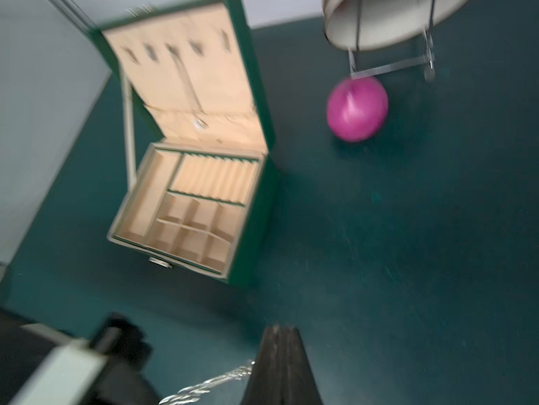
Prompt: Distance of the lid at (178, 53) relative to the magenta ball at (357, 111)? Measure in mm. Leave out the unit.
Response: 245

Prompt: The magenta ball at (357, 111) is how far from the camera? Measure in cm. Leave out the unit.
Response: 31.9

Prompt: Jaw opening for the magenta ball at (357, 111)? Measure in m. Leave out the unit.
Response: 0.083

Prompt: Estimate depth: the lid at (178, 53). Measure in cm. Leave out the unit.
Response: 30.8

